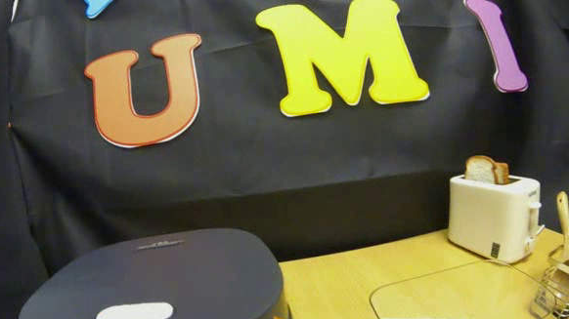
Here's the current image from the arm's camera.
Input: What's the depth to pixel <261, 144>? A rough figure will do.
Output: Roughly 64 centimeters.
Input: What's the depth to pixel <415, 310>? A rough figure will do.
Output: Roughly 38 centimeters.
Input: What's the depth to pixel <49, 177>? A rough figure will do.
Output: Roughly 64 centimeters.
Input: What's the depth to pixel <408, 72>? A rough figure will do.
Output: Roughly 62 centimeters.
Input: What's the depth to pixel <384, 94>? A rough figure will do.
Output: Roughly 63 centimeters.
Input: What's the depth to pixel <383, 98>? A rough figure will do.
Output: Roughly 63 centimeters.
